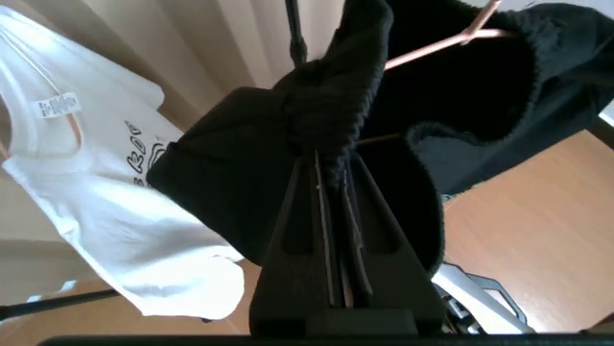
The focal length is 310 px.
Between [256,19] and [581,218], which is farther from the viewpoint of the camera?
[581,218]

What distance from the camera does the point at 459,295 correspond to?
3.118ft

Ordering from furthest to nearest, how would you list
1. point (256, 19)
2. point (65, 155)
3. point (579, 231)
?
point (579, 231) > point (256, 19) > point (65, 155)

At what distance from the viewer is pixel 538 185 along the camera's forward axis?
4.186 feet

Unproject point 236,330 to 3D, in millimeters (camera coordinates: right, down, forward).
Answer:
(-253, 583, 1145)

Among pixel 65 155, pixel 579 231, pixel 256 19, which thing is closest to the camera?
pixel 65 155

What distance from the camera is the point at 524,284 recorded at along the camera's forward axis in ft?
3.831

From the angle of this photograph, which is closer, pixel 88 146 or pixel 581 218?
pixel 88 146

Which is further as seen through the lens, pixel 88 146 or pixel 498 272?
pixel 498 272

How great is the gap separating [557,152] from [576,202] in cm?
21.7

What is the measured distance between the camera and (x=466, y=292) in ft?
3.099

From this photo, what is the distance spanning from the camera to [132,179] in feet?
1.595

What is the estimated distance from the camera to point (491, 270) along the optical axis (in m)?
1.195

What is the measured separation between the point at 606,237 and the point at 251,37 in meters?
1.499

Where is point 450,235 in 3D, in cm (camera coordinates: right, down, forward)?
(58.7, 25.2, 123.9)

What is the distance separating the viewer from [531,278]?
3.841 feet

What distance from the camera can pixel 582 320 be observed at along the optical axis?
3.634 ft

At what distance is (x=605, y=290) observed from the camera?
1130 millimetres

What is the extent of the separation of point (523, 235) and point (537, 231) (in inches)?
2.36

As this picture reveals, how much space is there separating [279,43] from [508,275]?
120.9 cm

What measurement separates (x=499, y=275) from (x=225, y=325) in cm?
106.5

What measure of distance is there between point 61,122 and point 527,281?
147.7cm

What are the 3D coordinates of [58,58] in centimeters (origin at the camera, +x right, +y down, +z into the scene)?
(-33.3, -15.6, 41.4)
